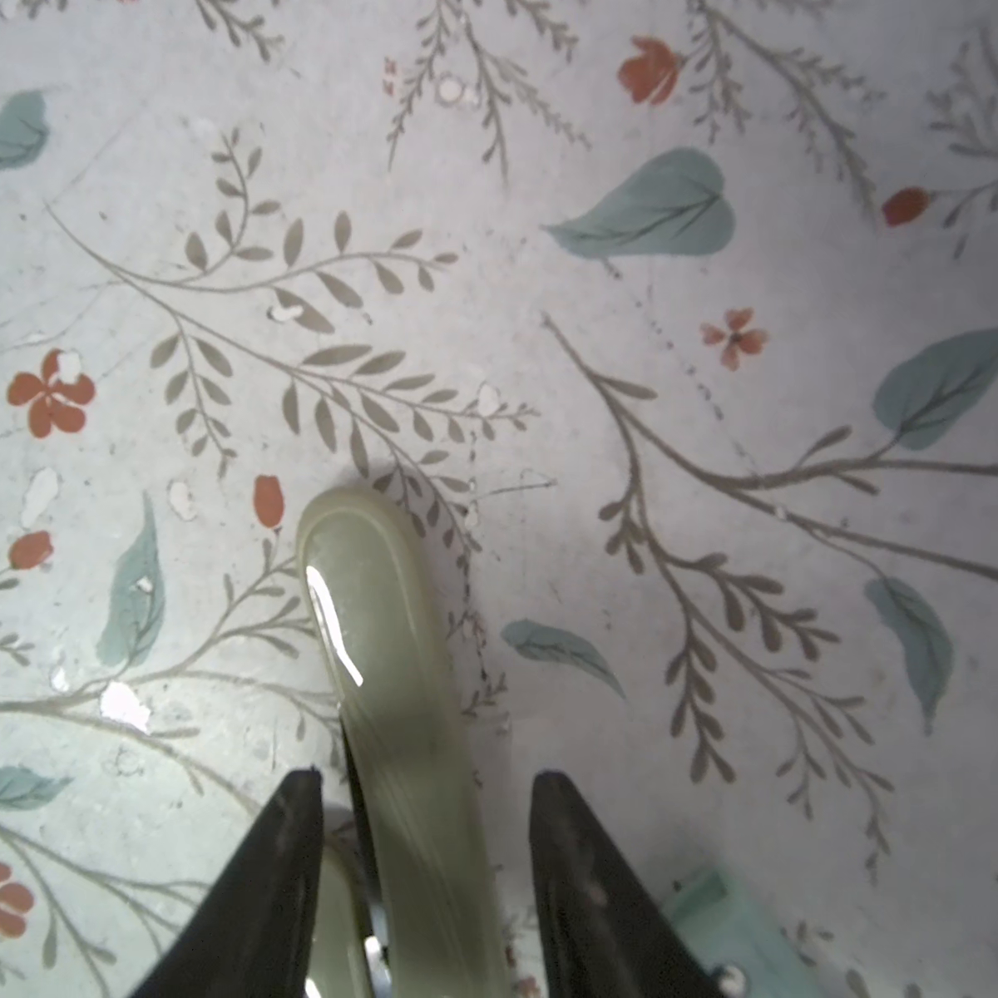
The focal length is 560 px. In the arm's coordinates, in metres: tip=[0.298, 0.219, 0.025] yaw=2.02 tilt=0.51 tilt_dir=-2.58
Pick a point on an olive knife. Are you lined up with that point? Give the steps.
Olive knife: at (377, 605)
Spot straight below the gripper: (429, 794)
Offset right in the image ≈ -0.009 m
Offset up in the image ≈ 0.031 m
Image right, in the arm's axes = (cos(yaw), sin(yaw)) = (cos(2.02), sin(2.02)) = (-0.434, 0.901)
Image up, in the arm's axes = (-sin(yaw), cos(yaw)) = (-0.901, -0.434)
Move = offset right · image right + offset up · image up = -0.009 · (-0.434, 0.901) + 0.031 · (-0.901, -0.434) = (-0.024, -0.022) m
Target = tip + move = (0.298, 0.219) + (-0.024, -0.022) = (0.274, 0.197) m
Distance to move = √((-0.024)² + (-0.022)²) = 0.033 m
Lined up (within 0.02 m)? 0.033 ≥ 0.02, so no
